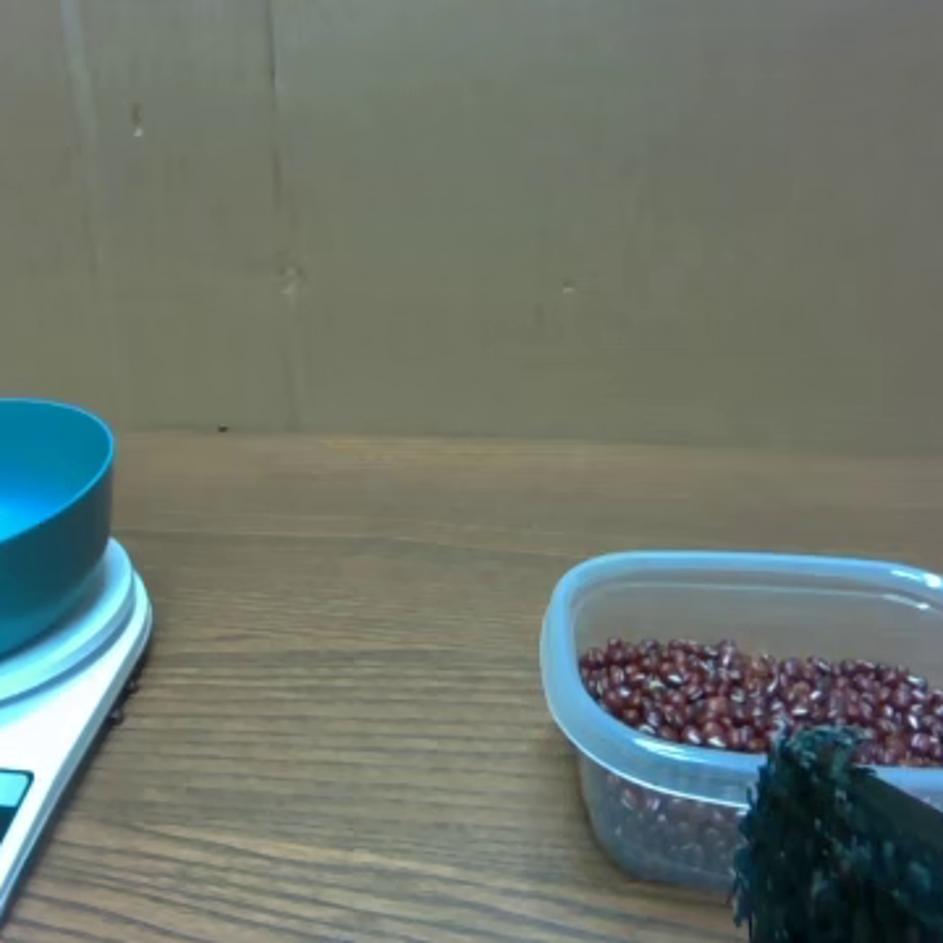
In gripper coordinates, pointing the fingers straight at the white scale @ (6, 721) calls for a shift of 138 millimeters to the left and 163 millimeters down.
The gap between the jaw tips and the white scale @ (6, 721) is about 290 millimeters.
